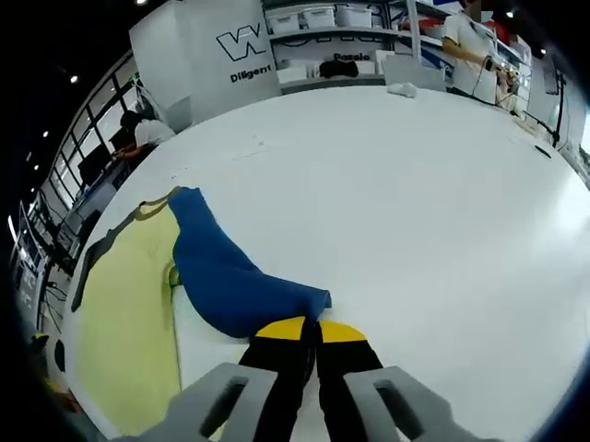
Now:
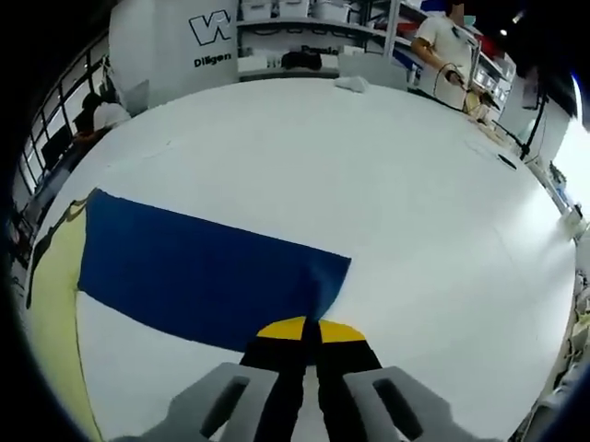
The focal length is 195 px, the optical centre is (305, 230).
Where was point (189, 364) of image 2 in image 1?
[379, 322]
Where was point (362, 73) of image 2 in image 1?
[407, 78]
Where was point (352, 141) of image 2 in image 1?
[434, 143]
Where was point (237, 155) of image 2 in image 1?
[351, 153]
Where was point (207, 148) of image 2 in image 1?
[315, 147]
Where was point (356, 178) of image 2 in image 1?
[450, 172]
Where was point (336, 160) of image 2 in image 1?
[432, 158]
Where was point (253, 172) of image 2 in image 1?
[376, 167]
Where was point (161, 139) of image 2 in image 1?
[249, 141]
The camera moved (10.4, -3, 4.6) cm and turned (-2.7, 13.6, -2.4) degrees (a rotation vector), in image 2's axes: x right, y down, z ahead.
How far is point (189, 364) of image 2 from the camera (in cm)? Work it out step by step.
Same point in image 1: (379, 322)
Lens distortion: too large to triangulate
Estimated depth ≈ 9.5 cm
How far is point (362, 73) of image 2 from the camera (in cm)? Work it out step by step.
Same point in image 1: (407, 78)
Lens distortion: too large to triangulate
Estimated depth ≈ 73.8 cm
